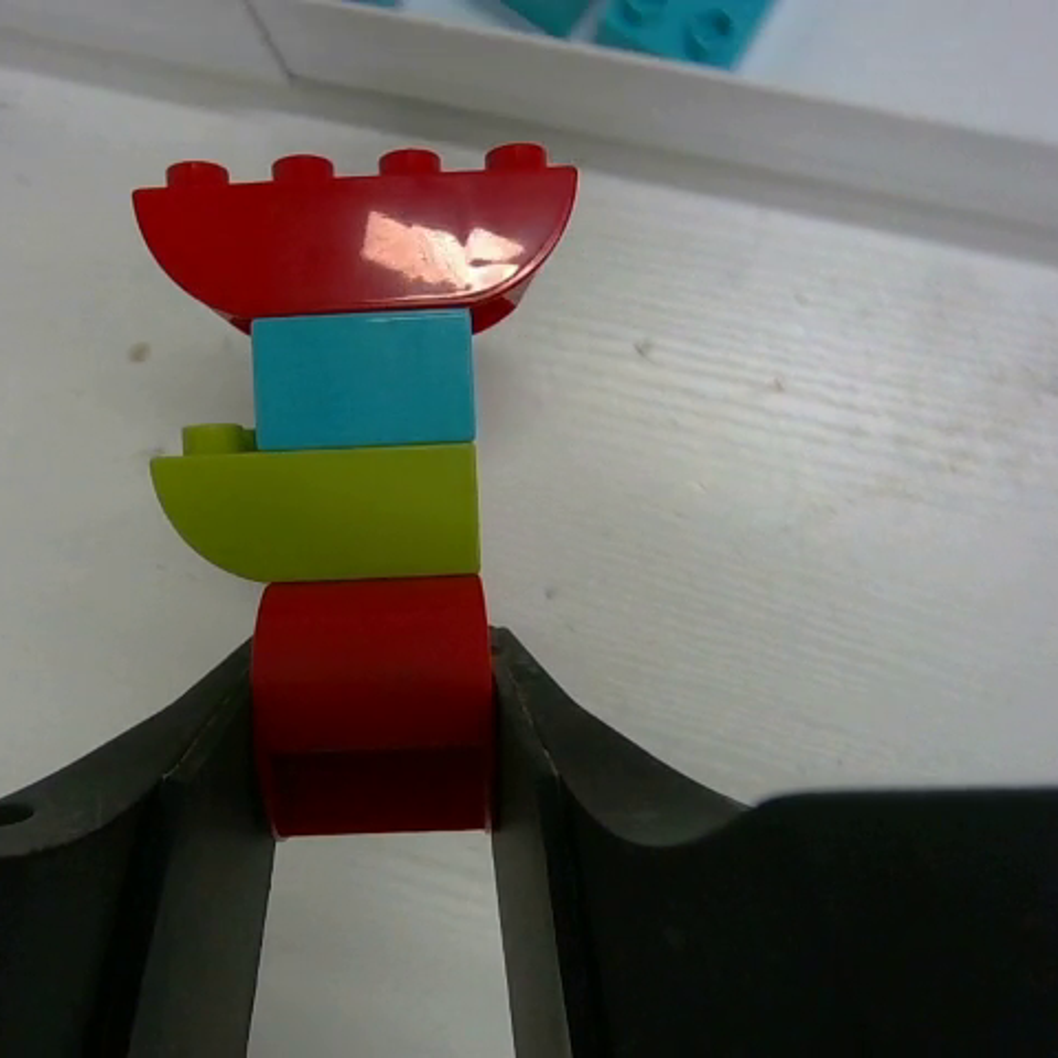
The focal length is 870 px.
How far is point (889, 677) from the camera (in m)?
0.205
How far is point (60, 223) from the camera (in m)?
0.230
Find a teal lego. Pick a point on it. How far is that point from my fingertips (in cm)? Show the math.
Where the fingertips would meet: pixel (385, 647), depth ≈ 14.9 cm
Teal lego: pixel (693, 31), depth ≈ 18.1 cm
Forward = object depth − fingertip depth = 18.1 − 14.9 = 3.2 cm
Right of the fingertips ≈ 6.3 cm
Down from the fingertips ≈ -12.5 cm
Distance = √(forward² + right² + down²) = √(3.2² + 6.3² + (-12.5)²) = 14.4 cm
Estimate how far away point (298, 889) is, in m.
0.226
